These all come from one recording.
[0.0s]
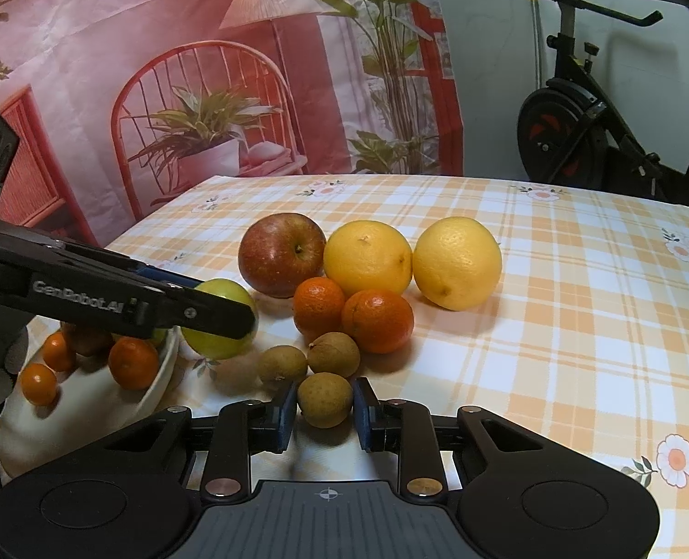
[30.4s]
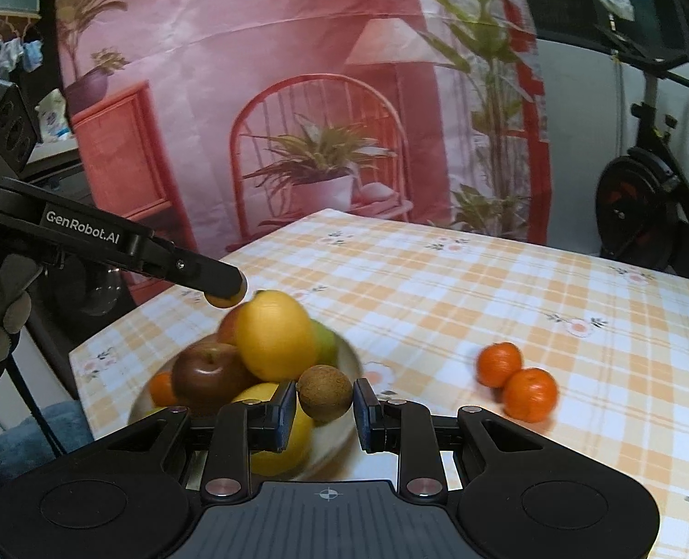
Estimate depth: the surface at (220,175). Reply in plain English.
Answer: The camera is 697 millimeters from the surface at (220,175).
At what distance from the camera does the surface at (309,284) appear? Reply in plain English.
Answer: About 440 millimeters.
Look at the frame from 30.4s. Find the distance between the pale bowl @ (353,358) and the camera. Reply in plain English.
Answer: It's roughly 259 millimeters from the lens.
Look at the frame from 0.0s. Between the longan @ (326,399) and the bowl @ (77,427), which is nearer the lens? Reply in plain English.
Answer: Pretty sure it's the longan.
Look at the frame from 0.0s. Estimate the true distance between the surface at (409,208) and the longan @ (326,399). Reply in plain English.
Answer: Approximately 258 millimeters.
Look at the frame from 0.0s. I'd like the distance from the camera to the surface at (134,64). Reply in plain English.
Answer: The camera is 504 millimeters from the surface at (134,64).
